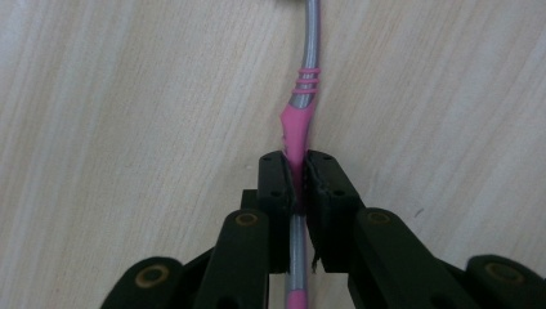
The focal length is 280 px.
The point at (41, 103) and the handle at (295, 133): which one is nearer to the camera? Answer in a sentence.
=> Of the point at (41, 103) and the handle at (295, 133), nearest the camera position is the handle at (295, 133).
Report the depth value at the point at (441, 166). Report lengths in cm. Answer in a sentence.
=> The range from the camera to the point at (441, 166) is 10.9cm.
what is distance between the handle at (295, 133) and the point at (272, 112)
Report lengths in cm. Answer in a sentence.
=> Taking depth into account, the handle at (295, 133) and the point at (272, 112) are 2.3cm apart.
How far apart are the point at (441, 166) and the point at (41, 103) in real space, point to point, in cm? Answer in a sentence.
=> As the crow flies, the point at (441, 166) to the point at (41, 103) is 16.1cm.
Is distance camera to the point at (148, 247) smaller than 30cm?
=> Yes.
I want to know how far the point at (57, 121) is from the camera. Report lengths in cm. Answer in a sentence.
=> Measured from the camera, the point at (57, 121) is 11.2cm away.
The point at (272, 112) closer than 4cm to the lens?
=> No.
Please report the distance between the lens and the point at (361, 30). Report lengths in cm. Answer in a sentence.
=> The camera sees the point at (361, 30) at a depth of 10.3cm.
